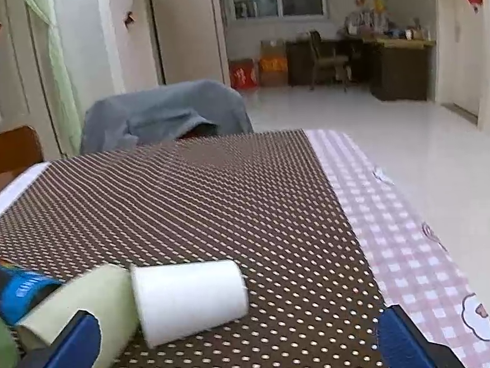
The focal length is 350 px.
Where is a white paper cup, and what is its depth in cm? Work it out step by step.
Location: (180, 301)
Endpoints: (137, 308), (245, 285)
Span in the image = √((245 − 137)² + (308 − 285)²) = 110 px
True span ≈ 8.9 cm
Depth = focal length × true span / span in the image = 350 × 8.9 / 110 = 28.3 cm
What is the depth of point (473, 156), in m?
2.137
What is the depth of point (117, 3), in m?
2.058
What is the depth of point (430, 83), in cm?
329.6
